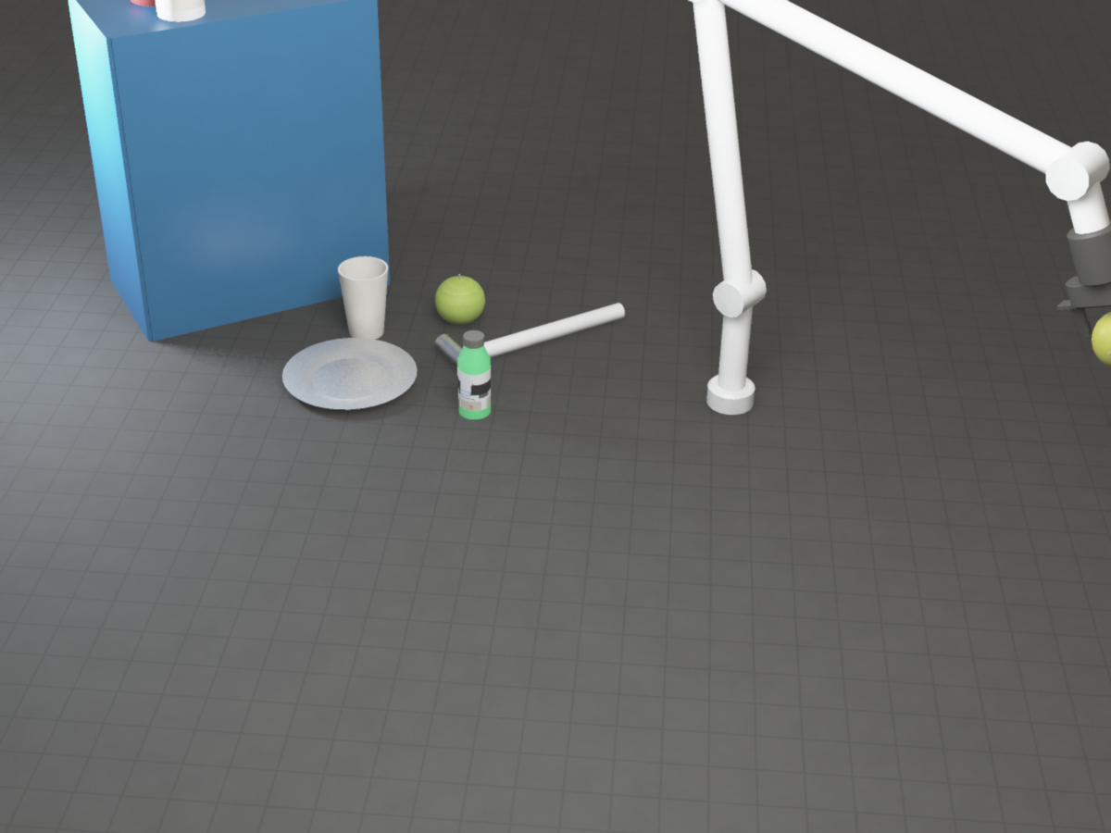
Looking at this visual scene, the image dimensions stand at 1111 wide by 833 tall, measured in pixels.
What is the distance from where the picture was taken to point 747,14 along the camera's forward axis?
213.1 centimetres

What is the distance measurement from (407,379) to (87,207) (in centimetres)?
83.7

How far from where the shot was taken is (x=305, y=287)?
105.15 inches

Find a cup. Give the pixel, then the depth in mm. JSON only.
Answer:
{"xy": [364, 295], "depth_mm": 2546}

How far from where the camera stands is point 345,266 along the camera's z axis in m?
2.58

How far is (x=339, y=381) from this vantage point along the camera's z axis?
249.3 centimetres

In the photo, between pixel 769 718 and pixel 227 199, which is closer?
pixel 769 718

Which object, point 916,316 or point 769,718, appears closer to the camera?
point 769,718

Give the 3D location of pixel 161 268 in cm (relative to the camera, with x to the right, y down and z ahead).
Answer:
(-59.7, -22.4, 253.3)

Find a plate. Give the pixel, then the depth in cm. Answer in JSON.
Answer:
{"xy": [349, 373], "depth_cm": 251.3}

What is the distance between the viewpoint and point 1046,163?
1938mm

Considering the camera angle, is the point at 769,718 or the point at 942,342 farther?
the point at 942,342

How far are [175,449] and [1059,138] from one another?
6.162ft

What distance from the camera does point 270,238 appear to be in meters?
2.60

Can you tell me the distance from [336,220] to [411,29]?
3.958ft

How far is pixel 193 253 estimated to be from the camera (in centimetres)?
254.5

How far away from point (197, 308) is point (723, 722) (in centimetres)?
113.9

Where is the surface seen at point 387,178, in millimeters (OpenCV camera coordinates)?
(-310, -440, 3080)

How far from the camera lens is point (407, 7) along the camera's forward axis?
150.34 inches
